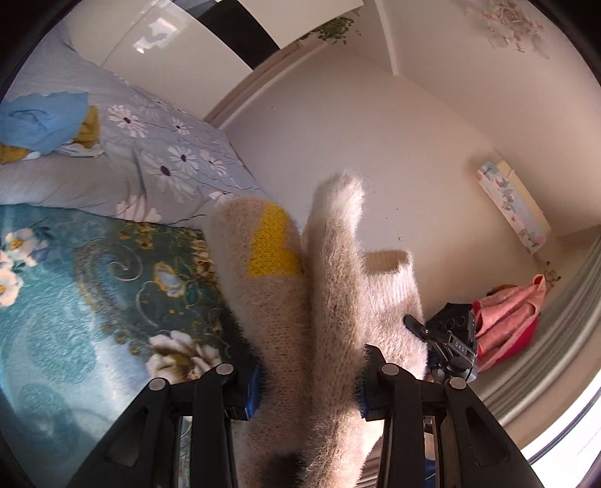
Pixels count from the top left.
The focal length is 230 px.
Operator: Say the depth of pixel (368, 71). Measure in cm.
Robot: 201.7cm.
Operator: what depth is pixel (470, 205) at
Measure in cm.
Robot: 164.5cm.
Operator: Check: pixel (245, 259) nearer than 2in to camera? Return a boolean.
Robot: False
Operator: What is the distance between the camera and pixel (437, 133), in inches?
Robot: 68.4in.
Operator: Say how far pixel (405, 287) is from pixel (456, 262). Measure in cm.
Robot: 189.3cm.
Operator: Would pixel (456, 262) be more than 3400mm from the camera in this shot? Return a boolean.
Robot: False
